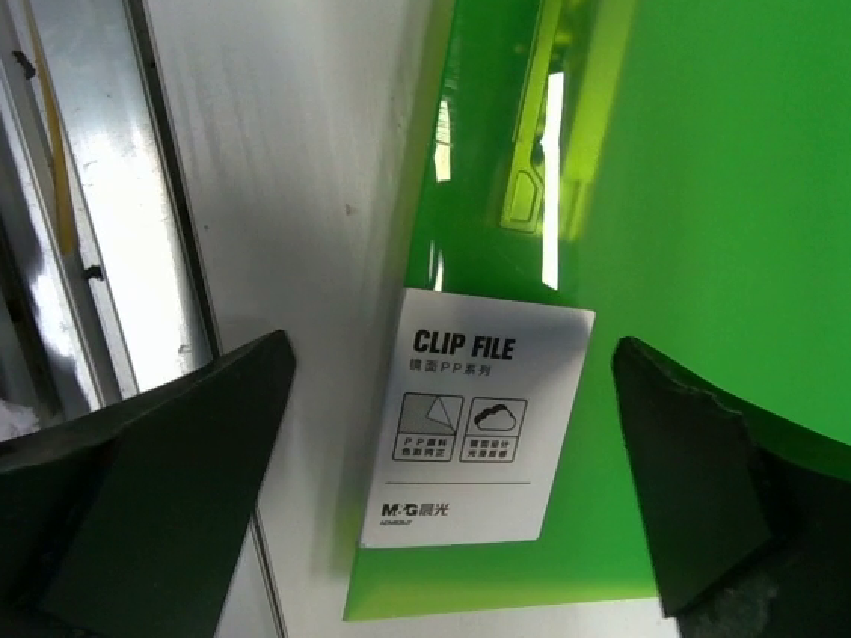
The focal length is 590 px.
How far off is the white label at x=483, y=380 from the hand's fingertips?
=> Roughly 0.5 in.
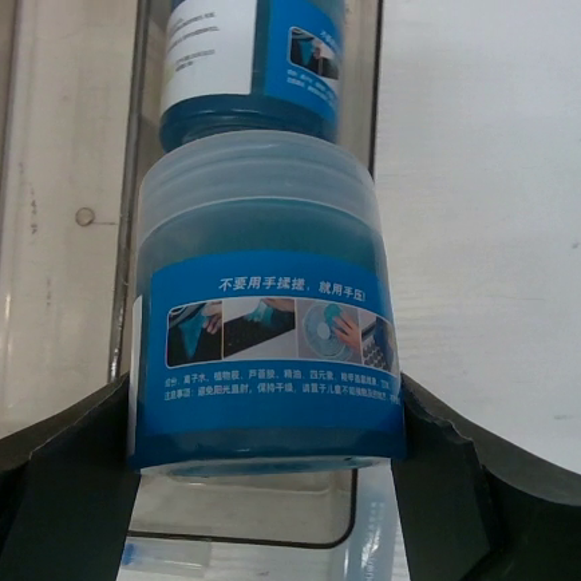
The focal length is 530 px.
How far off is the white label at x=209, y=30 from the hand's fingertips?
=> Roughly 4.5 in.
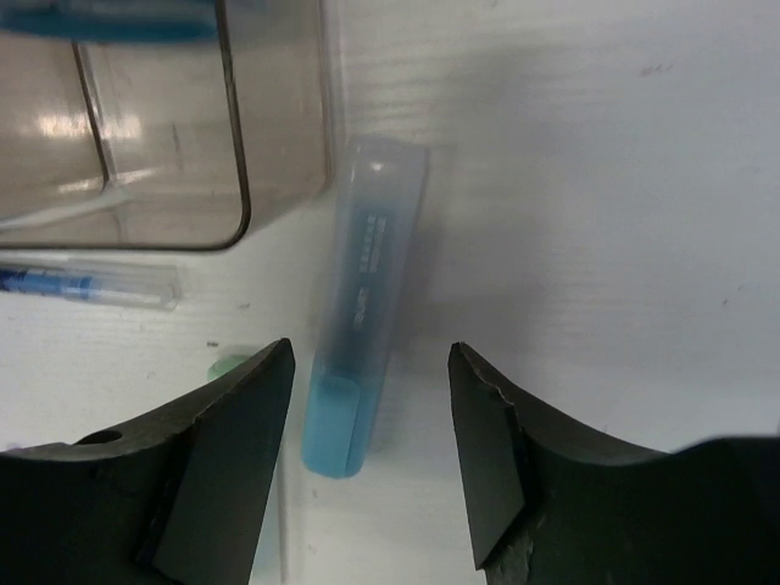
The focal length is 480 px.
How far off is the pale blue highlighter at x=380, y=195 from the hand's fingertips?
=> Roughly 1.9 in.
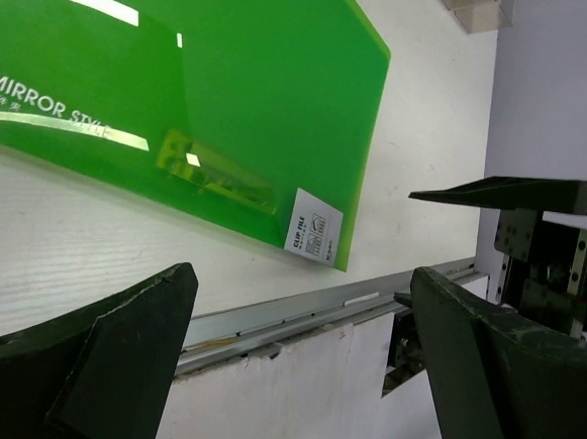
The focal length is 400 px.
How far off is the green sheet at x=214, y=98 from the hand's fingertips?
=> Roughly 6.5 in.
